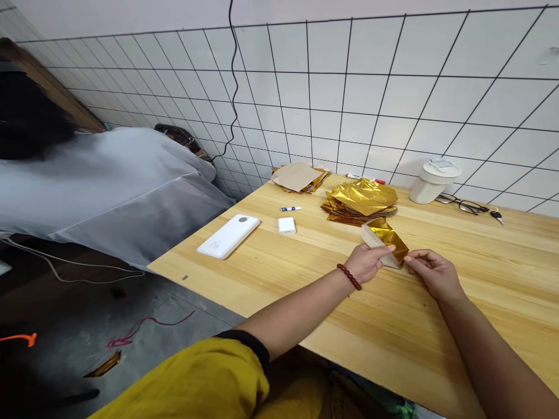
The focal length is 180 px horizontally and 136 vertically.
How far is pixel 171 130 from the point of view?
965 mm

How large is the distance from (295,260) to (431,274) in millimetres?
263

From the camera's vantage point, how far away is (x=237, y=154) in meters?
0.912

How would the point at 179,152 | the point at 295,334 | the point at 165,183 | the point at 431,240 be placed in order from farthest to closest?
the point at 179,152, the point at 165,183, the point at 431,240, the point at 295,334

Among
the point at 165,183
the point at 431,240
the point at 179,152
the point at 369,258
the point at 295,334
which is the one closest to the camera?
the point at 295,334

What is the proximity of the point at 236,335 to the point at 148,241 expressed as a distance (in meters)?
0.435

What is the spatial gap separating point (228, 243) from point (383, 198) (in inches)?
17.03

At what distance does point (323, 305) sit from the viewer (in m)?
0.291

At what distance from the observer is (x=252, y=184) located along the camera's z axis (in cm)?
108.2

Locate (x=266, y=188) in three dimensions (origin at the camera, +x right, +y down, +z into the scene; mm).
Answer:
(-40, -94, 643)

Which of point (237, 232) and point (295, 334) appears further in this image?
point (237, 232)

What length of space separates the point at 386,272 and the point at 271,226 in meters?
0.310

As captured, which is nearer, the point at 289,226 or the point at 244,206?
the point at 289,226

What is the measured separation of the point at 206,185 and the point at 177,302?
1082mm

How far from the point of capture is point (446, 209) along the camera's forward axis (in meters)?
0.454

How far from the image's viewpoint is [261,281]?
389 millimetres

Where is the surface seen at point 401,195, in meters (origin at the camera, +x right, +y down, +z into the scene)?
(0.389, -0.061, 0.524)

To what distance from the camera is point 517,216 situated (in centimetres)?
40.3

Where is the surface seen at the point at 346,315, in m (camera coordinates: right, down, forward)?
(0.117, 0.247, 0.302)

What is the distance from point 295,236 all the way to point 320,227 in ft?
0.233

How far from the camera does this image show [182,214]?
58.1 centimetres

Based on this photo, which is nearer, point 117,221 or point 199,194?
point 117,221

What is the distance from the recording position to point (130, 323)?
117.6cm
